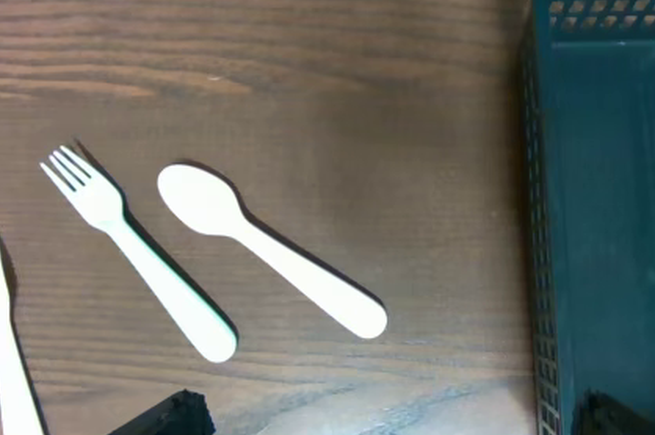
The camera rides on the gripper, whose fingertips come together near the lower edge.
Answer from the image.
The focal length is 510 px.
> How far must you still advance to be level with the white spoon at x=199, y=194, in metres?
approximately 0.218 m
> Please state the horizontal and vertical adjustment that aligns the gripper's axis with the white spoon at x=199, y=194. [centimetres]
left 11.3 cm, down 3.9 cm
